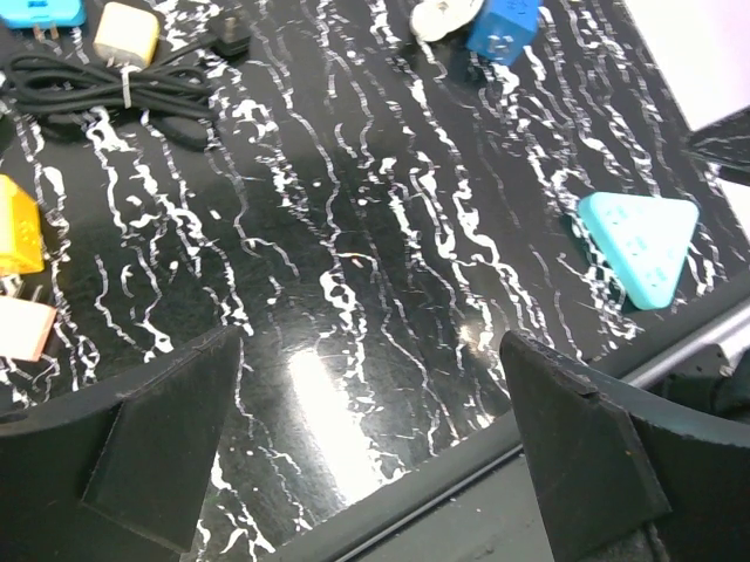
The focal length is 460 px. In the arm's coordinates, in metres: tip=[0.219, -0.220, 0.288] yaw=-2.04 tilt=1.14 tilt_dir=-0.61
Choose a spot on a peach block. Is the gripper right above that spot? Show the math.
Peach block: pixel (22, 327)
Going straight down, the gripper lands at: (280, 379)
Gap right in the image ≈ -0.194 m
Gap up in the image ≈ 0.031 m
Image right, in the arm's axes = (cos(yaw), sin(yaw)) = (cos(-2.04), sin(-2.04)) = (-0.452, -0.892)
Image up, in the arm's axes = (-sin(yaw), cos(yaw)) = (0.892, -0.452)
Move = gap right * image right + gap up * image up = -0.194 * (-0.452, -0.892) + 0.031 * (0.892, -0.452) = (0.115, 0.159) m
New position = tip + move = (0.219, -0.220) + (0.115, 0.159) = (0.334, -0.061) m
Length of the move = sqrt(0.115^2 + 0.159^2) = 0.196 m
Lined up (within 0.02 m)? 0.196 >= 0.02, so no
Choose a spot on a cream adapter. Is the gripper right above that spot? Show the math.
Cream adapter: pixel (125, 32)
Going straight down, the gripper lands at: (280, 379)
Gap right in the image ≈ -0.160 m
Gap up in the image ≈ 0.299 m
Image right, in the arm's axes = (cos(yaw), sin(yaw)) = (cos(-2.04), sin(-2.04)) = (-0.452, -0.892)
Image up, in the arm's axes = (-sin(yaw), cos(yaw)) = (0.892, -0.452)
Move = gap right * image right + gap up * image up = -0.160 * (-0.452, -0.892) + 0.299 * (0.892, -0.452) = (0.339, 0.008) m
New position = tip + move = (0.219, -0.220) + (0.339, 0.008) = (0.558, -0.212) m
Length of the move = sqrt(0.339^2 + 0.008^2) = 0.339 m
Lined up (within 0.02 m)? 0.339 >= 0.02, so no
